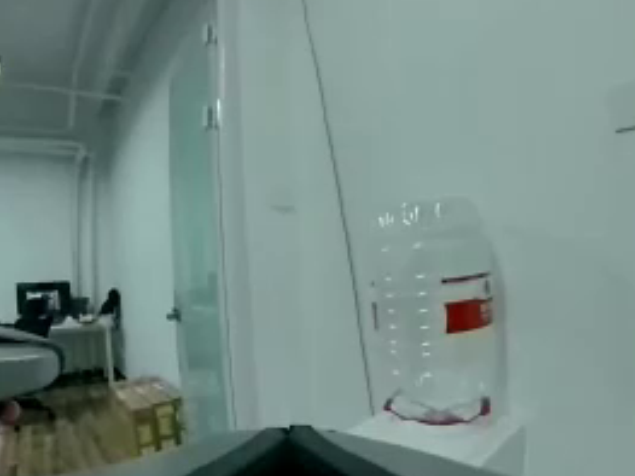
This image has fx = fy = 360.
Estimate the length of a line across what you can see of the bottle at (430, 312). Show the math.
Real size ≈ 23.5 cm
Edge pixels: (372, 315), (493, 309)
Size in the image = √((493 - 372)² + (315 - 309)²) = 121 px
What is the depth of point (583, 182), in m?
0.598
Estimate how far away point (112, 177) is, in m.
4.218
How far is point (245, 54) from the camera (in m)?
1.233
